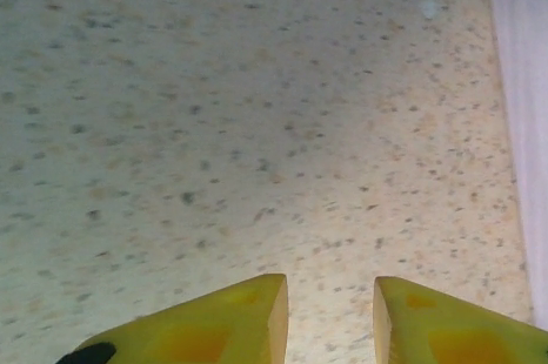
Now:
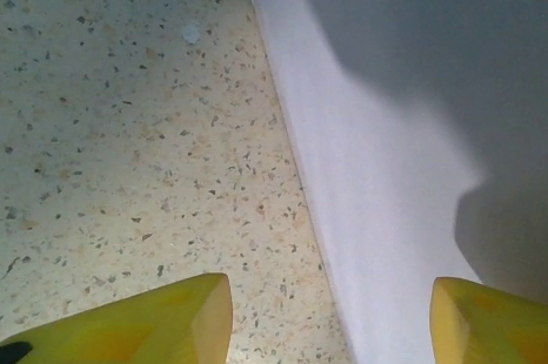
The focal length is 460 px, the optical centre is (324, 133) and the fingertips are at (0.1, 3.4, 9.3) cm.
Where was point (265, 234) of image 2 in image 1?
[475, 223]
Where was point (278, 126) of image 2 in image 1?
[498, 113]
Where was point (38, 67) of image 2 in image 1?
[297, 28]
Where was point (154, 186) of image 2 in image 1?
[383, 158]
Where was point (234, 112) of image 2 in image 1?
[460, 93]
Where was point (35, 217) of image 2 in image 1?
[282, 173]
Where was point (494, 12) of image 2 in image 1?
out of view
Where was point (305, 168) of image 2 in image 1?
[519, 161]
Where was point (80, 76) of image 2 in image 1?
[331, 41]
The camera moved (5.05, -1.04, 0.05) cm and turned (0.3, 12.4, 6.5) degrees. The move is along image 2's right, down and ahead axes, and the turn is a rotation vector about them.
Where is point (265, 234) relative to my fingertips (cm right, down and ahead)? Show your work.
Match in image 1: (475, 223)
Lens distortion: small
Without the rotation = (475, 223) rotated by (-0.3, -12.4, -6.5) degrees = (380, 210)
Shift in x = 380 − 265 = 115 px
Pixels from centre = 380 − 324 = 56 px
Depth = (focal length × move right − pixels from centre × move ahead) / shift = (460 × 5.05 − 56 × 0.05) / 115 = (2323 − 2.8) / 115 = 2320.2 / 115 = 20.2 cm
Right of the camera = (x − centre x) × depth / focal length = (265 − 324) × 20.2 / 460 = -2.6 cm
Down from the camera = (y − centre y) × depth / focal length = (234 − 133) × 20.2 / 460 = 4.4 cm
Offset = (right, down, depth) − fingertips = (-2.6, 4.4, 20.2) − (0.1, 3.4, 9.3) = (-2.7, 1.0, 10.9) cm
Between the fingers? no
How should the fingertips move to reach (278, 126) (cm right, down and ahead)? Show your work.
Match in image 1: (498, 113)
Lens distortion: small
Without the rotation = (498, 113) rotated by (-0.3, -12.4, -6.5) degrees = (388, 103)
Shift in x = 388 − 278 = 110 px
Pixels from centre = 388 − 324 = 64 px
Depth = (focal length × move right − pixels from centre × move ahead) / shift = (460 × 5.05 − 64 × 0.05) / 110 = (2323 − 3.2) / 110 = 2319.8 / 110 = 21.1 cm
Right of the camera = (x − centre x) × depth / focal length = (278 − 324) × 21.1 / 460 = -2.1 cm
Down from the camera = (y − centre y) × depth / focal length = (126 − 133) × 21.1 / 460 = -0.3 cm
Offset = (right, down, depth) − fingertips = (-2.1, -0.3, 21.1) − (0.1, 3.4, 9.3) = (-2.2, -3.7, 11.8) cm
Between the fingers? no
